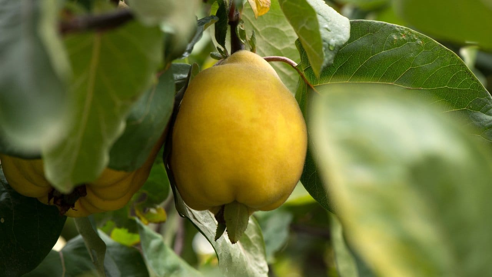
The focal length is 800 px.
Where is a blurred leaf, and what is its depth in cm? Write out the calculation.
Position in the image: (100, 98)
Edge pixels: (60, 190), (134, 22)
Size in pixels = √((134 − 60)² + (190 − 22)²) = 184 px
Real size ≈ 8.5 cm
Distance = focal length × real size ÷ size in pixels = 800 × 8.5 ÷ 184 = 37.0 cm
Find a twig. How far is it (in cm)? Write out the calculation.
Position in the image: (96, 22)
Edge pixels: (59, 28), (133, 15)
Size in pixels = √((133 − 59)² + (28 − 15)²) = 75 px
Real size ≈ 3.4 cm
Distance = focal length × real size ÷ size in pixels = 800 × 3.4 ÷ 75 = 36.3 cm
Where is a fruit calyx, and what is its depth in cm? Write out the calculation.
Position in the image: (232, 221)
Edge pixels: (216, 240), (239, 202)
Size in pixels = √((239 − 216)² + (240 − 202)²) = 44 px
Real size ≈ 2.6 cm
Distance = focal length × real size ÷ size in pixels = 800 × 2.6 ÷ 44 = 47.3 cm
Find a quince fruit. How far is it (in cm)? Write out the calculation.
Position in the image: (237, 137)
Edge pixels: (231, 239), (248, 52)
Size in pixels = √((248 − 231)² + (239 − 52)²) = 188 px
Real size ≈ 10.6 cm
Distance = focal length × real size ÷ size in pixels = 800 × 10.6 ÷ 188 = 45.1 cm
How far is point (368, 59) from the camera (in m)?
0.53
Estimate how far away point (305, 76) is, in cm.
53.9
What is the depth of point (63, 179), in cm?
37.5
